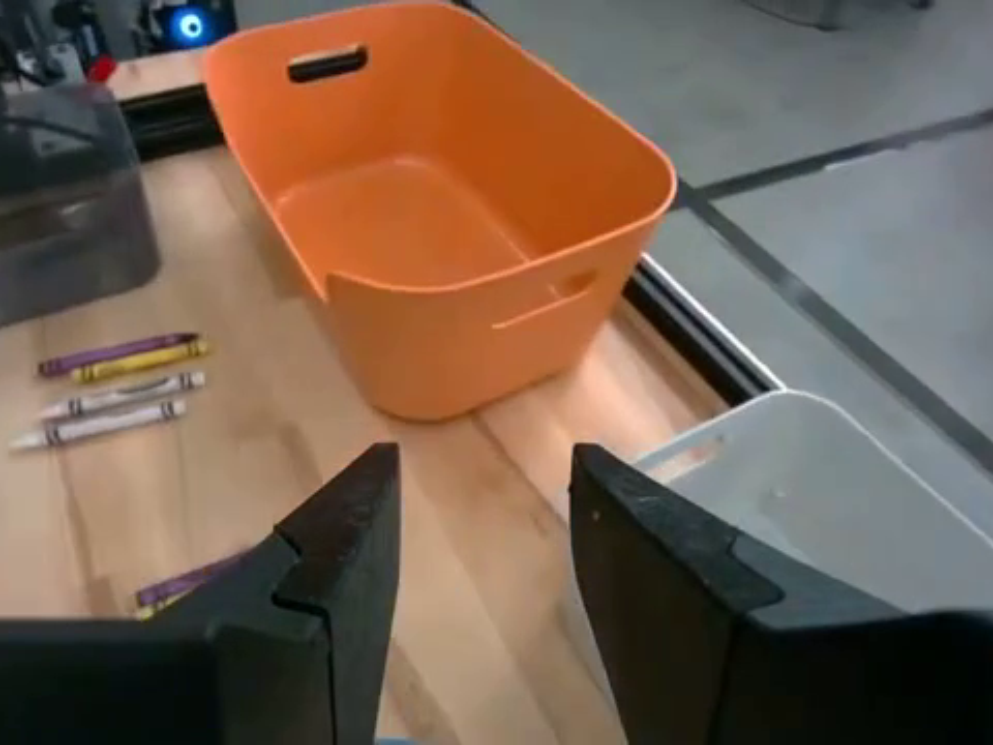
1. As the wrist camera sees it, which direction, right or left, takes the gripper away from contact with the purple crayon at column 58, row 365? Answer in JSON.
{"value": "right"}
2. Which of left or right would make the claim 'the yellow crayon at column 187, row 350 isn't on the gripper's ___' a lie, judging by the camera view? Answer in JSON.
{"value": "left"}
